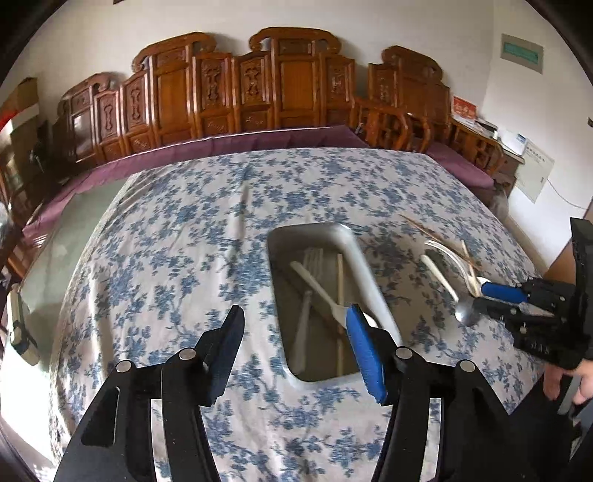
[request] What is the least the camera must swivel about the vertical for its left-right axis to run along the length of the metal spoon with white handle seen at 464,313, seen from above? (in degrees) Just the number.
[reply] 78
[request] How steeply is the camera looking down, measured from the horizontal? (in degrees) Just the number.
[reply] 44
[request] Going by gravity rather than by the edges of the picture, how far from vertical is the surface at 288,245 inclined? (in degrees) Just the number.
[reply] 20
